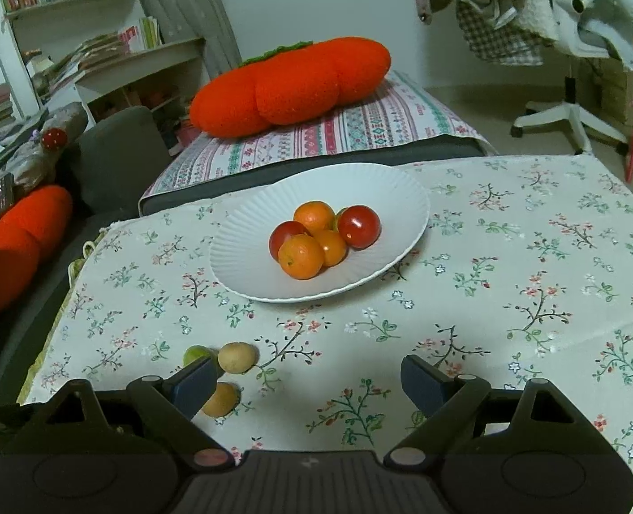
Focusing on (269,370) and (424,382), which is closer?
(424,382)

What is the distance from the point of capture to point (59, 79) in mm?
824

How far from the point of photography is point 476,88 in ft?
5.044

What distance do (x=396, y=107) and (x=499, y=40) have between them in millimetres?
806

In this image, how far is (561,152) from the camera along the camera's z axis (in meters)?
0.987

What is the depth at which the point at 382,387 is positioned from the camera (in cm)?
20.1

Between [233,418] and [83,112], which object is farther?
[83,112]

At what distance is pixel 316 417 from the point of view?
195mm

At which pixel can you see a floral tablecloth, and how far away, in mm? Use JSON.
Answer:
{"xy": [535, 256], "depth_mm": 254}

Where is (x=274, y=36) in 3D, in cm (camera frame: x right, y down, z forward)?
(-22.6, -125.0, 157.3)

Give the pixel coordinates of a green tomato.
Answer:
(195, 355)

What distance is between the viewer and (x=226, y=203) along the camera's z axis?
44.8cm

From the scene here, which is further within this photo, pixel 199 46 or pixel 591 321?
pixel 199 46

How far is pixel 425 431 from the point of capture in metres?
0.062

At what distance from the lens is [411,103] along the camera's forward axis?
18.12 inches

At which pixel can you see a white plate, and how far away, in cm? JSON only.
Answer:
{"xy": [382, 193], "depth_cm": 33.2}

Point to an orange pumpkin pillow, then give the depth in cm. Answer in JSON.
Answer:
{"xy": [289, 85], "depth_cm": 42.0}

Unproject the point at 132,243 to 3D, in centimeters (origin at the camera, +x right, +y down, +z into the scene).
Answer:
(-26.4, -2.4, 43.0)

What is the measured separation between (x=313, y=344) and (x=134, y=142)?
1.872 feet

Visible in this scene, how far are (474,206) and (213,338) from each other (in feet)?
0.972

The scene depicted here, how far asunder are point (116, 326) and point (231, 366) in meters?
0.188
